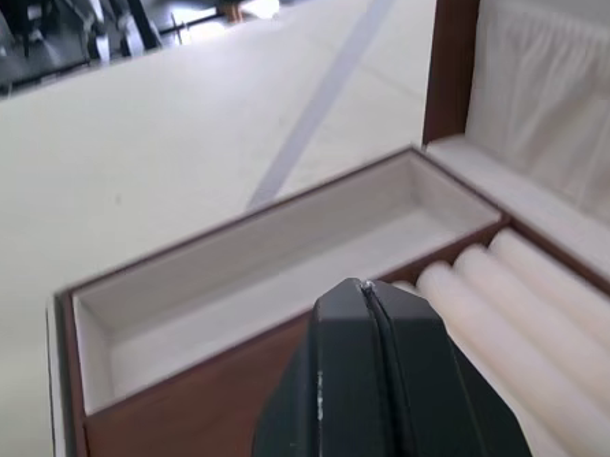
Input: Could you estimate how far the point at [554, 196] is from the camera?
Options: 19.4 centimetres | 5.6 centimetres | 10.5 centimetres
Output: 19.4 centimetres
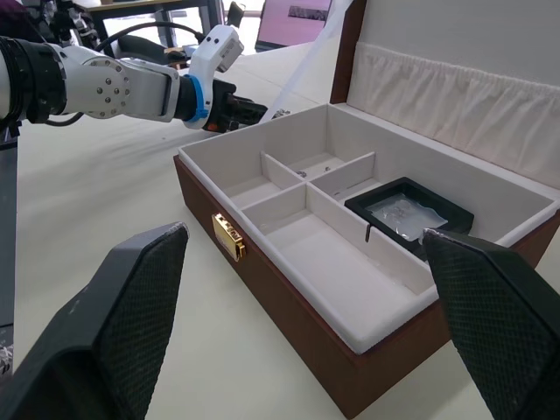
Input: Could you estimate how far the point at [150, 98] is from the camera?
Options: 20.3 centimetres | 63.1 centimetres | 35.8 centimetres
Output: 35.8 centimetres
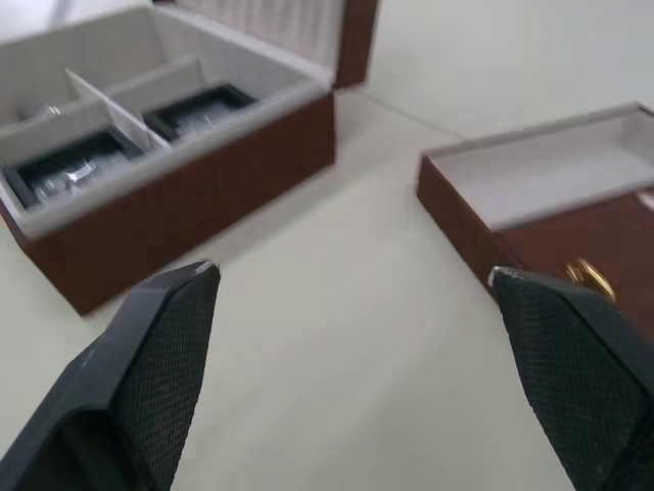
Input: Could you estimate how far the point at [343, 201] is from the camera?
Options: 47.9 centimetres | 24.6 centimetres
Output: 24.6 centimetres
